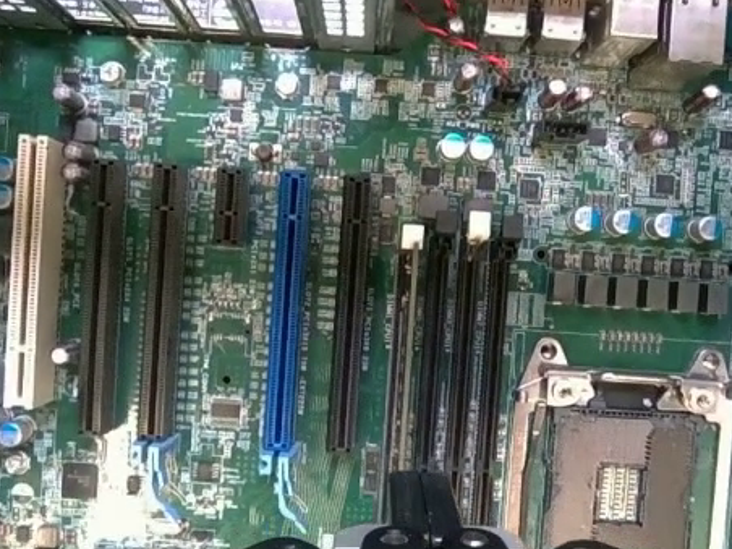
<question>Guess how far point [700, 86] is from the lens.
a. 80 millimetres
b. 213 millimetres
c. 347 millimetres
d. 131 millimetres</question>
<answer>b</answer>
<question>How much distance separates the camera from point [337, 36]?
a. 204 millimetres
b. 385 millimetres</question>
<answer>a</answer>
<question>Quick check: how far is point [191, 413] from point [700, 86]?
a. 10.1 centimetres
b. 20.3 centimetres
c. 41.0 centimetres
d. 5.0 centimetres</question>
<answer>b</answer>
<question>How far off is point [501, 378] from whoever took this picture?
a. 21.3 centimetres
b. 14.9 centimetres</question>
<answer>a</answer>
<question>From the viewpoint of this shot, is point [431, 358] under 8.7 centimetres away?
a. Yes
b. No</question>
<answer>b</answer>
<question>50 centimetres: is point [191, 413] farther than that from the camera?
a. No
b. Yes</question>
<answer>a</answer>
